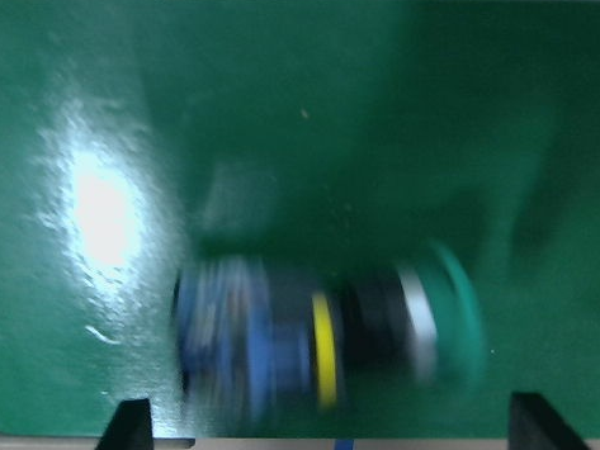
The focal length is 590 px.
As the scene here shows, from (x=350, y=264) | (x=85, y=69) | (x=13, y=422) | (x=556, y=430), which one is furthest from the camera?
(x=13, y=422)

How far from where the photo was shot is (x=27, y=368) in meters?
0.193

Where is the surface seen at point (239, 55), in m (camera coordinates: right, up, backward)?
(-0.016, 0.043, -0.148)

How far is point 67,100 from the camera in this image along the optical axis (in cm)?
15.2

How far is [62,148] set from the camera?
0.158 m

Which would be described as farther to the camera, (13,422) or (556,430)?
(13,422)

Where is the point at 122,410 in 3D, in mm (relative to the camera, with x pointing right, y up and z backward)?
(-42, -44, -139)

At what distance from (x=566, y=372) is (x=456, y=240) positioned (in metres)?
0.066

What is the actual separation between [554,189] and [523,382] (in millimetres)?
71

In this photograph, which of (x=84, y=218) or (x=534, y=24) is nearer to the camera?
(x=534, y=24)

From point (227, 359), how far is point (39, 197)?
2.87 inches

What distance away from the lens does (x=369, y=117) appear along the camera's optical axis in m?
0.157

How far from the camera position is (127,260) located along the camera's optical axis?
0.174m

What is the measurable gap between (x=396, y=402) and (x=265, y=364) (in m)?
0.055

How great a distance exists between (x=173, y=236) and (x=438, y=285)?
81 millimetres

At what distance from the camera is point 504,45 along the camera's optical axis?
149 mm

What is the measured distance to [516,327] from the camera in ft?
0.626

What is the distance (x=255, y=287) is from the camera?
0.177m

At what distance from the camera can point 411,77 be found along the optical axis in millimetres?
152

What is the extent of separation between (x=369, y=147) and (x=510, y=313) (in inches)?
2.88

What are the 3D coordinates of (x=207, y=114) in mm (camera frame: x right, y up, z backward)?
(-25, 29, -155)

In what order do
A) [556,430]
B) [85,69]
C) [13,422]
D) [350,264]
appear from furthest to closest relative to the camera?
[13,422] > [350,264] > [85,69] > [556,430]

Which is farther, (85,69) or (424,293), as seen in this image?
(424,293)
